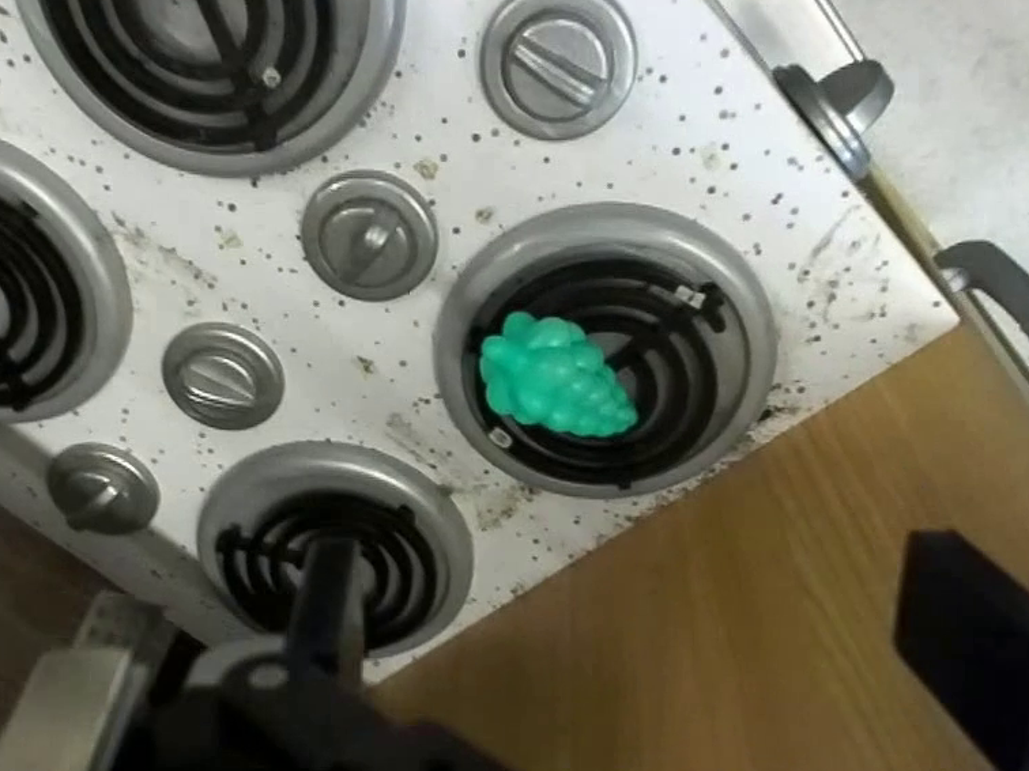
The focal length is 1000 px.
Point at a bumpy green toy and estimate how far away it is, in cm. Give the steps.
Pixel: (556, 375)
Edges: (478, 364), (623, 387)
Size in pixels = √((623 - 478)² + (387 - 364)²) = 147 px
Actual size ≈ 5.5 cm
Depth = focal length · actual size / size in pixels = 1000 · 5.5 / 147 = 37.4 cm
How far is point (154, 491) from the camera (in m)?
0.466
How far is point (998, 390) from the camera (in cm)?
34.4
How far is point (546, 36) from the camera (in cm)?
33.1
